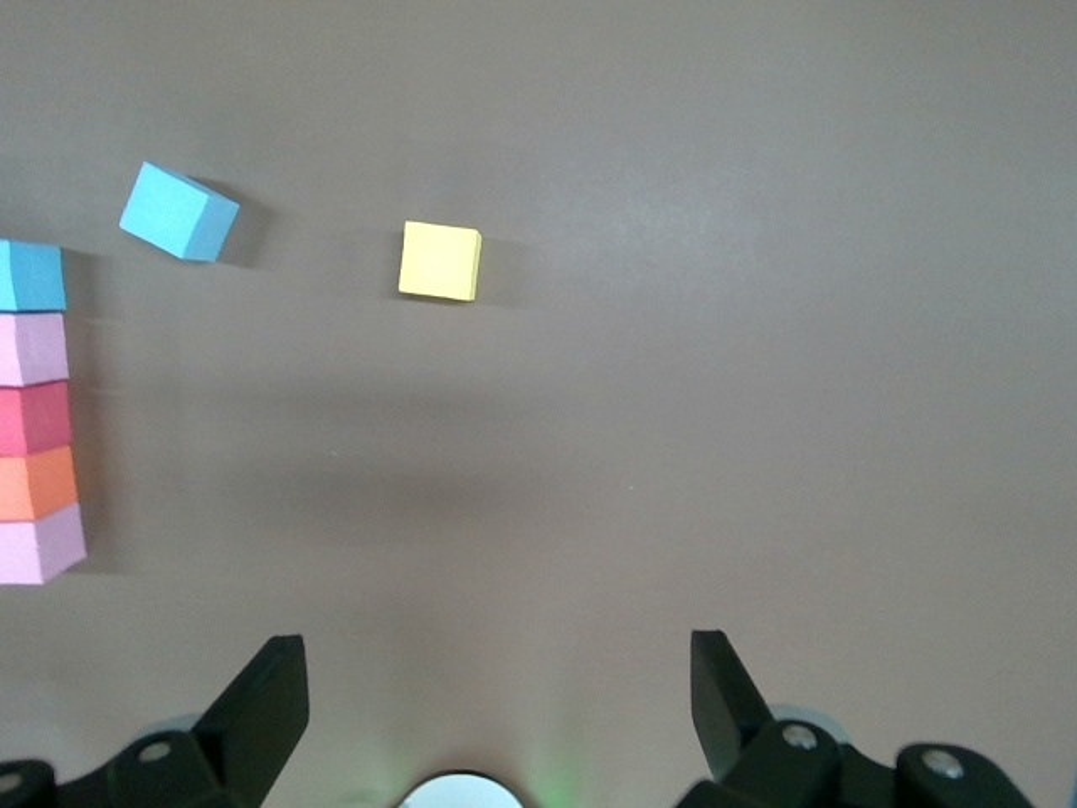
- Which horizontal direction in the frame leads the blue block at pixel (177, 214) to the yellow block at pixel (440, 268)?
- right
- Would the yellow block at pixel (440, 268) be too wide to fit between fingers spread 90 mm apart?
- nope
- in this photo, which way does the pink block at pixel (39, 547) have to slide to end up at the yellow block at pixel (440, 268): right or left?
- right
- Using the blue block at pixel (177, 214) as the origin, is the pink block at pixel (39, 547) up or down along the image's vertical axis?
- down
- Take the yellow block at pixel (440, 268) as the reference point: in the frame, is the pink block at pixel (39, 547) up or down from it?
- down
